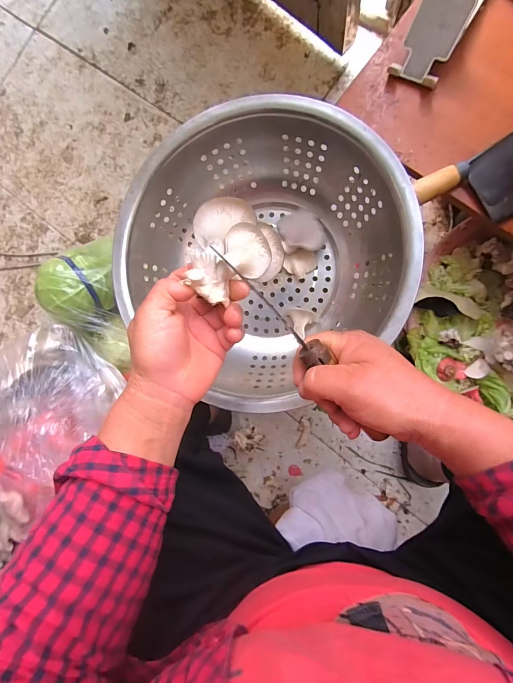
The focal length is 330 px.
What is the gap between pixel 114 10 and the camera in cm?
80.4

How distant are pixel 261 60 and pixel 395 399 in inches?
33.98

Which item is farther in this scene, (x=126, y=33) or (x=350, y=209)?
(x=126, y=33)

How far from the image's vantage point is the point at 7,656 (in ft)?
0.648

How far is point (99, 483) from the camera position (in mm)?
238

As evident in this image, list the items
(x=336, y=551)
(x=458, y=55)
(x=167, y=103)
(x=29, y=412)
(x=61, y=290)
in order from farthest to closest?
(x=167, y=103) > (x=61, y=290) > (x=29, y=412) > (x=458, y=55) > (x=336, y=551)

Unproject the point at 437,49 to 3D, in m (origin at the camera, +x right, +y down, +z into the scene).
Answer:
(0.230, -0.372, 0.418)

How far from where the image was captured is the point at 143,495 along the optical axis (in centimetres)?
24.4

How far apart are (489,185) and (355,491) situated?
46.4 cm

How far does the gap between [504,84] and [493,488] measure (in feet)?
1.635

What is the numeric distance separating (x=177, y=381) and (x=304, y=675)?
0.188 metres

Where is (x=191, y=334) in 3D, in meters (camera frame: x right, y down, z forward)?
(-0.059, -0.007, 0.302)

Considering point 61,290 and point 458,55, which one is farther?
point 61,290

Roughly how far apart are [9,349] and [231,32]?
847 millimetres

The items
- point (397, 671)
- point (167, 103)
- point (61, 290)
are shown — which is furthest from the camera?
point (167, 103)

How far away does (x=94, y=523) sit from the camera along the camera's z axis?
230 mm

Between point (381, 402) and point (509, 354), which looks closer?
point (381, 402)

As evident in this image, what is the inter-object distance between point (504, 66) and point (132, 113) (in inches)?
29.74

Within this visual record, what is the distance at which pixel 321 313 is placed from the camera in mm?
483

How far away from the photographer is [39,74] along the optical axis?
0.842 meters

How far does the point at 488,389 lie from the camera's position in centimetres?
50.0

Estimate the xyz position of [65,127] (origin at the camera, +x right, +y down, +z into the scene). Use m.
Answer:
(-0.484, -0.542, 0.824)

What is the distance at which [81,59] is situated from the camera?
2.687 feet
